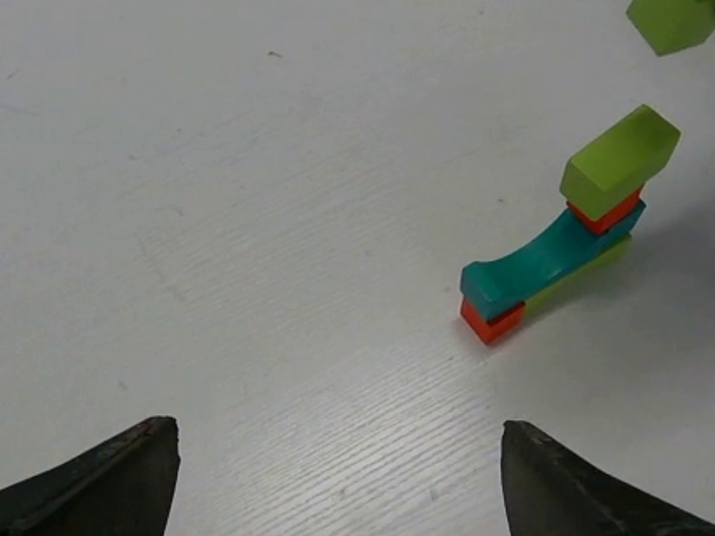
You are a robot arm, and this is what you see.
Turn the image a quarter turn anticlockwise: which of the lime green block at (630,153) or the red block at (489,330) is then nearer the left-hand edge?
The lime green block.
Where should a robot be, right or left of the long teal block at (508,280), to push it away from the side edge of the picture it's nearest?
Right.
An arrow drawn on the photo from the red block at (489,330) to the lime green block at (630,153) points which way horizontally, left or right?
Right.
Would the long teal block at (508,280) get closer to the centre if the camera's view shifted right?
Yes.
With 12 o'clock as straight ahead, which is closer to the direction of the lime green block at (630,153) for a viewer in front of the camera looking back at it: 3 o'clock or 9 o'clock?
9 o'clock.
